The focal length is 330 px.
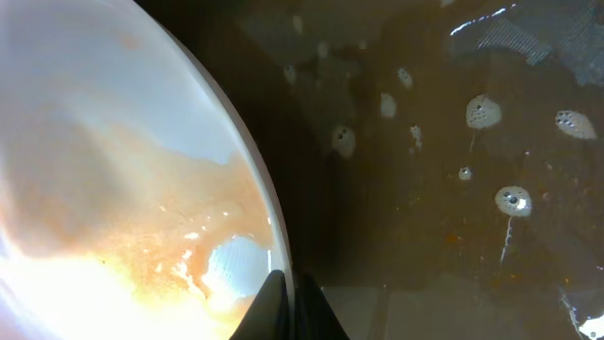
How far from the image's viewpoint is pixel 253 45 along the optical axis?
89 mm

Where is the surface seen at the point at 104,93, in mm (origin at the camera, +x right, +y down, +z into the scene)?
(-66, -26, 107)

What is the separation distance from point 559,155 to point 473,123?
0.020m

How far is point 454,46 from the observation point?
0.076 meters

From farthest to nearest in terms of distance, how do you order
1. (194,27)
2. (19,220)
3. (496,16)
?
(19,220) → (194,27) → (496,16)

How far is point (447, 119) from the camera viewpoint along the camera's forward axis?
0.081 meters

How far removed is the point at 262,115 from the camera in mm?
95

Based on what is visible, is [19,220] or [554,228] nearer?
[554,228]

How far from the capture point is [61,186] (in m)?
0.129

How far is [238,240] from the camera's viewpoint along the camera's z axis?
0.353 feet

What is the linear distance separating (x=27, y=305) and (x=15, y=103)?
95mm

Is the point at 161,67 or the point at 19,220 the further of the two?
the point at 19,220

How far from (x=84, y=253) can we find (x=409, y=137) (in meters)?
0.134

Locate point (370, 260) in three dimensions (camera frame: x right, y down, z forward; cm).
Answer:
(2.0, 2.7, 9.9)

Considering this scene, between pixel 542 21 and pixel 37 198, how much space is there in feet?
0.590

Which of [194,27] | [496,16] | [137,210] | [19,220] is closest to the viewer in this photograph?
[496,16]

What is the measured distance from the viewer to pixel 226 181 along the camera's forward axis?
10.2 cm

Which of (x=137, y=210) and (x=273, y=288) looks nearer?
(x=273, y=288)

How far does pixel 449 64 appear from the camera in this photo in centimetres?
7.8

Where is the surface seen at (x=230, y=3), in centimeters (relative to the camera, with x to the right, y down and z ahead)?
(-1.9, -4.5, 8.8)

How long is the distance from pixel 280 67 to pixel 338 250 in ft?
0.184

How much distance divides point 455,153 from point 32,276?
0.182 m

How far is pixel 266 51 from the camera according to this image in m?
0.089
